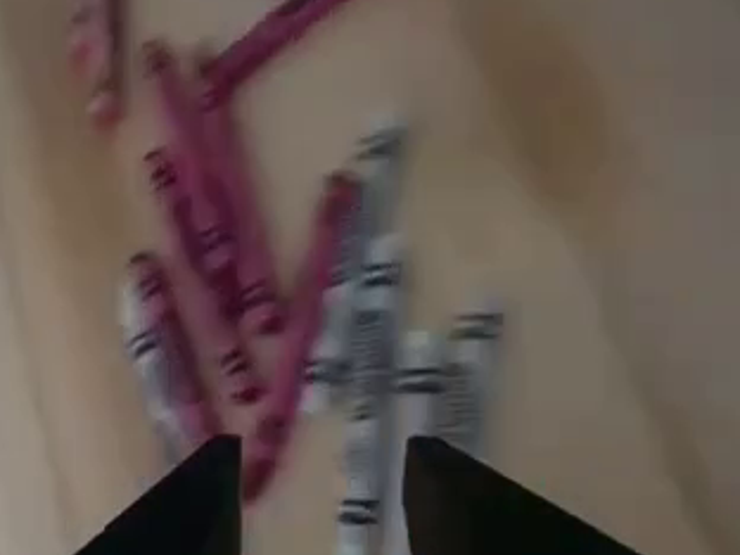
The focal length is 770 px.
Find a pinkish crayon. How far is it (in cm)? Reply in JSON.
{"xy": [269, 439], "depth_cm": 20.7}
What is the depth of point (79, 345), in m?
0.24
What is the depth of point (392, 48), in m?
0.21
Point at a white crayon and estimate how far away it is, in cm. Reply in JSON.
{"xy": [380, 285], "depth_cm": 19.8}
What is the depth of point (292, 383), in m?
0.21
